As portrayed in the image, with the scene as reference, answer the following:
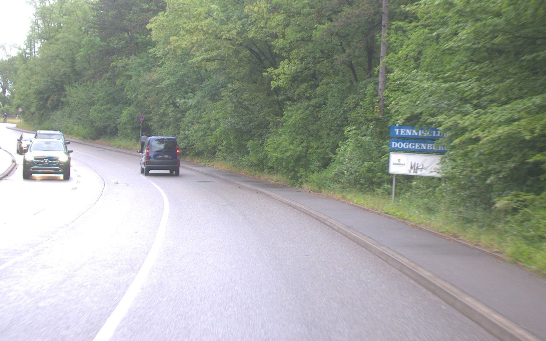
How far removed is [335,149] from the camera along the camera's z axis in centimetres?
3508

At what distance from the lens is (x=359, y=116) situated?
32982 millimetres

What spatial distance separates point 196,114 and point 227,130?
423 inches

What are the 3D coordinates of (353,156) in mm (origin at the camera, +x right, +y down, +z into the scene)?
(2427, -430, 31260)

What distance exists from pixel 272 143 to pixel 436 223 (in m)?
27.0

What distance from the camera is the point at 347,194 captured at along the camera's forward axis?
95.9 ft

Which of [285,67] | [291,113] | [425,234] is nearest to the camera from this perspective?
[425,234]

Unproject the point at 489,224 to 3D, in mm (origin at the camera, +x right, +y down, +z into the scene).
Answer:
(3663, 901, 17605)

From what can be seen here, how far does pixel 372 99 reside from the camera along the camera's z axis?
32.5 m

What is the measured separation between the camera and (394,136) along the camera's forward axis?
30.3 metres

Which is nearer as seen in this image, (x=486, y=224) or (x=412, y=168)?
(x=486, y=224)

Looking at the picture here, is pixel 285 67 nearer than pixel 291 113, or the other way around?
pixel 285 67

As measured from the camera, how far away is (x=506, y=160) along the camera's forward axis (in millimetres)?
16641

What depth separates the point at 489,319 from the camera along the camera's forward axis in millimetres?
8955

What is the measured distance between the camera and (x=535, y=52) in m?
20.7

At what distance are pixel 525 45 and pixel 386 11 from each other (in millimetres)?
11381

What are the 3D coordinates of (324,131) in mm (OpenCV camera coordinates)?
(1848, -1410, 37424)

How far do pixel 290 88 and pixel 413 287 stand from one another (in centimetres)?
3172

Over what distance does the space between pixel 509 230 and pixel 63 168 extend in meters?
30.1

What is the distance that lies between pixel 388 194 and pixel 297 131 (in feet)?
33.1

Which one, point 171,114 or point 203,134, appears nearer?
point 203,134

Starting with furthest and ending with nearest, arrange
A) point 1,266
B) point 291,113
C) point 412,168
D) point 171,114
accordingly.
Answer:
point 171,114 → point 291,113 → point 412,168 → point 1,266

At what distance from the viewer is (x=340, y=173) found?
31.7 meters
